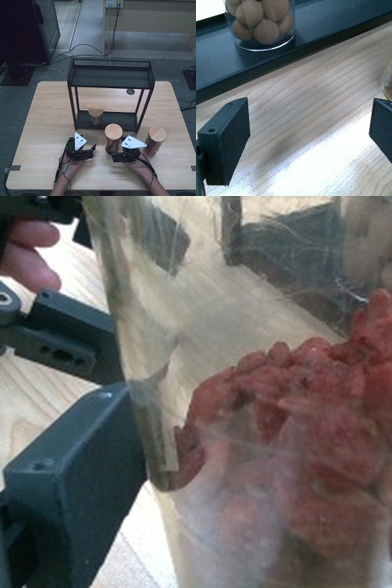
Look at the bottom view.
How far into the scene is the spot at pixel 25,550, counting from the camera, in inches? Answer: 2.8in
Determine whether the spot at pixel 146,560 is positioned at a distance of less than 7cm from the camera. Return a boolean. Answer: False
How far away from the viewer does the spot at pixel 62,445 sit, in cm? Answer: 7.7cm
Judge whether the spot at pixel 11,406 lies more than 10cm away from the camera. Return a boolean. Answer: True
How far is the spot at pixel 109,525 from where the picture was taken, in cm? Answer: 8.6cm
